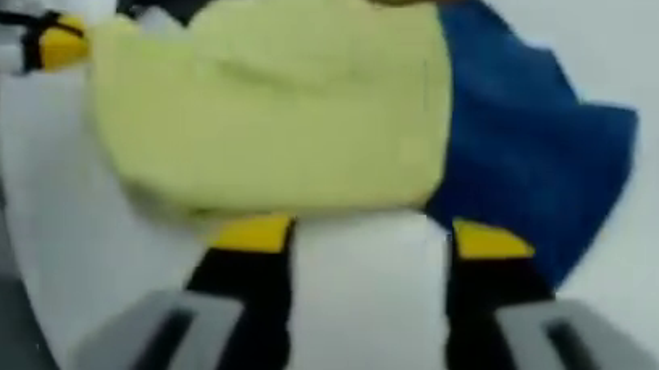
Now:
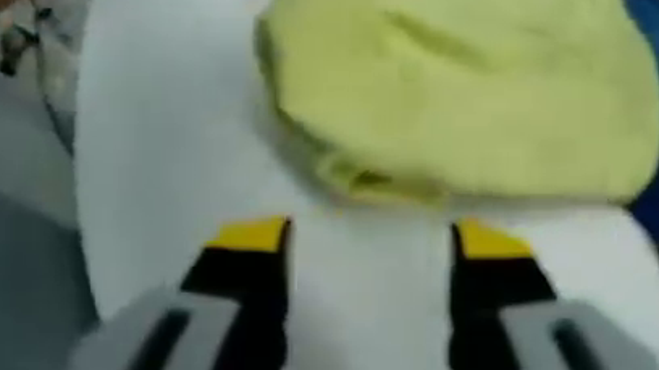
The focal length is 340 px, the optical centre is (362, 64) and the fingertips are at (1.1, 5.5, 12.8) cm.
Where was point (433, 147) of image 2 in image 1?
[241, 178]
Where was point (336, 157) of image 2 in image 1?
[171, 201]
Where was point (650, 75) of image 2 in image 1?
[443, 83]
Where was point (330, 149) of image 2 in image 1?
[162, 196]
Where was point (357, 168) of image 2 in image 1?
[191, 202]
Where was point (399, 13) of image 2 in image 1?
[224, 61]
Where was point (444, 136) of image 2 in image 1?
[255, 163]
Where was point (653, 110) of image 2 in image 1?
[441, 117]
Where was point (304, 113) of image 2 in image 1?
[133, 173]
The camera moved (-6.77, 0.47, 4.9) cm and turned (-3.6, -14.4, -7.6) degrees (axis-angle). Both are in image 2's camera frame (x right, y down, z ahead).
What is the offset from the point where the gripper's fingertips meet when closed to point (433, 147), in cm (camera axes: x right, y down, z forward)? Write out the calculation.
In image 1: (241, 178)
Lens distortion: too large to triangulate
Depth by eye ≈ 16.8 cm
Right of the camera = (x - centre x) * depth / focal length = (433 - 362) * 16.8 / 340 = 3.5 cm
Down from the camera = (y - centre y) * depth / focal length = (147 - 64) * 16.8 / 340 = 4.1 cm
Offset = (right, down, depth) - fingertips = (3.5, 4.1, 16.8) - (1.1, 5.5, 12.8) = (2.4, -1.4, 4.0) cm
Between the fingers? no
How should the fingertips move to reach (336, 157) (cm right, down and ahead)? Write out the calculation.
In image 1: (171, 201)
Lens distortion: too large to triangulate
Depth by eye ≈ 16.6 cm
Right of the camera ≈ -1.3 cm
Down from the camera ≈ 4.7 cm
Offset = (right, down, depth) - fingertips = (-1.3, 4.7, 16.6) - (1.1, 5.5, 12.8) = (-2.4, -0.8, 3.8) cm
Between the fingers? no
